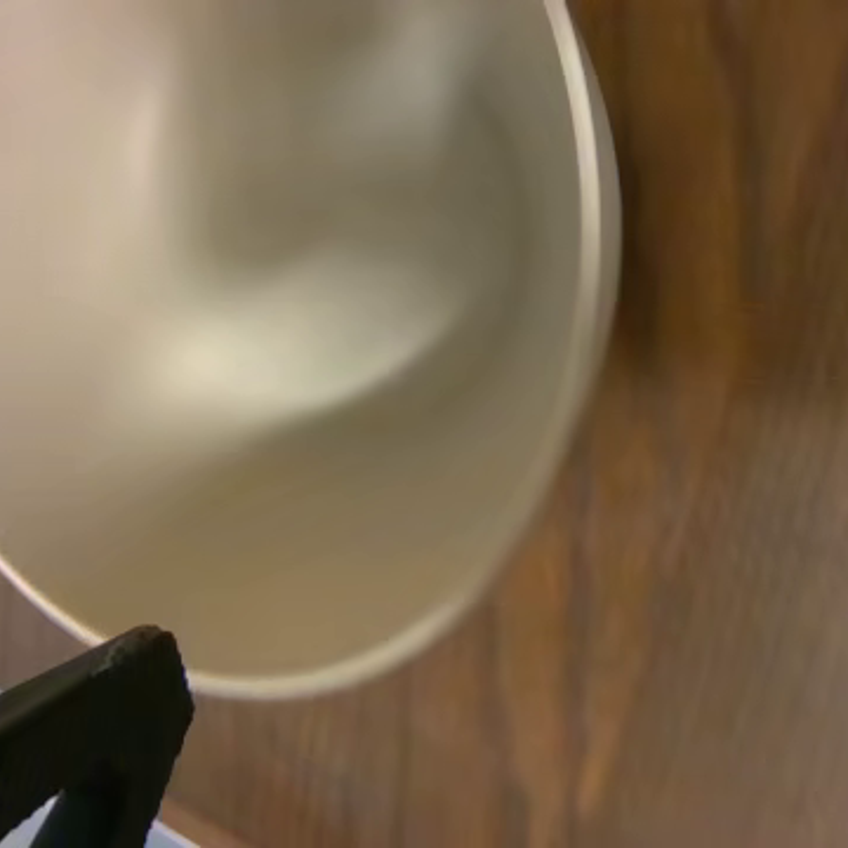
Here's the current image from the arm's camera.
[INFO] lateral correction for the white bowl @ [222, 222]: Left.
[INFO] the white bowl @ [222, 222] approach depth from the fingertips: 5.2 inches.
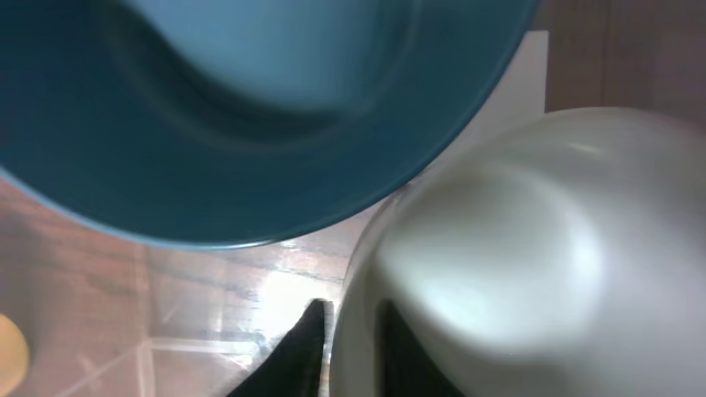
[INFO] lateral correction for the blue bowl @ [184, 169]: Left.
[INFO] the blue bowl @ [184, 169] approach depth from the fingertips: 1.7 inches.
